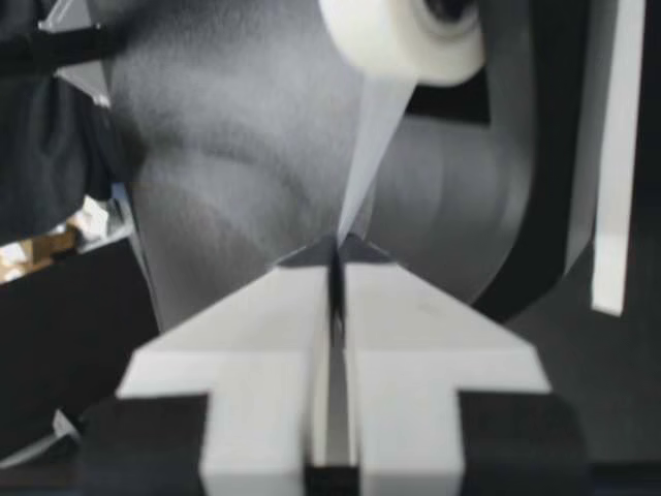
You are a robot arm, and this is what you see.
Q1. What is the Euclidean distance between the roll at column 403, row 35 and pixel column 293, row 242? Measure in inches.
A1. 6.6in.

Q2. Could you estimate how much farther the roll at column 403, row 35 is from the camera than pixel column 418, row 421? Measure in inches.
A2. 3.4in.

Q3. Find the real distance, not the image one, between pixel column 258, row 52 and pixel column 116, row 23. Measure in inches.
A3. 5.0in.

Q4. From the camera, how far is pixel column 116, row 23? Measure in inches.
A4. 14.0in.

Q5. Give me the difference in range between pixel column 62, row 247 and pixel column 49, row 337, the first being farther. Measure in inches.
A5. 16.7in.

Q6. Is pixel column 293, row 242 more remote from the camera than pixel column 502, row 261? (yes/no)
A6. Yes.

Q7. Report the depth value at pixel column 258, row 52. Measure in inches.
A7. 10.7in.

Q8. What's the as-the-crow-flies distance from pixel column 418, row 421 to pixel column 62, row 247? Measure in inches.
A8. 89.7in.

